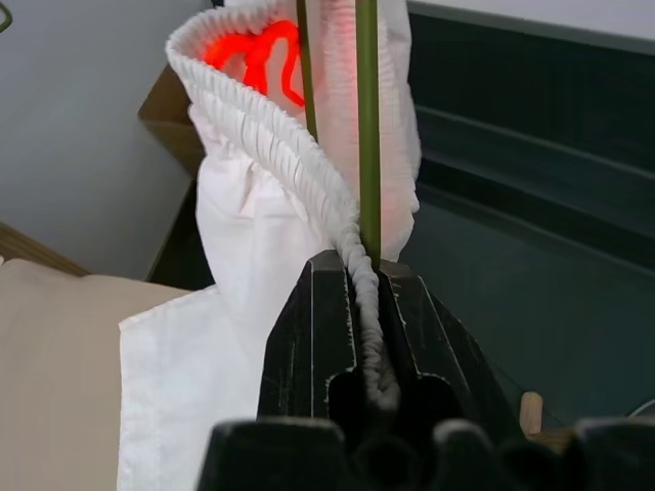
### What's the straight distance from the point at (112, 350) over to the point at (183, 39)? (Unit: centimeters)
approx 29.9 cm

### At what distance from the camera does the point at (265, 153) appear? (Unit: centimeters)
It's 11.9 cm away.

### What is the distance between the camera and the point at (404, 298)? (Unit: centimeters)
7.1 cm.

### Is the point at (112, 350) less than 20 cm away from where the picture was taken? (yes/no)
No

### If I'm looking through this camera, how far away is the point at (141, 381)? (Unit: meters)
0.326 m from the camera.

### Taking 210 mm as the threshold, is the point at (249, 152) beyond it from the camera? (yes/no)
No

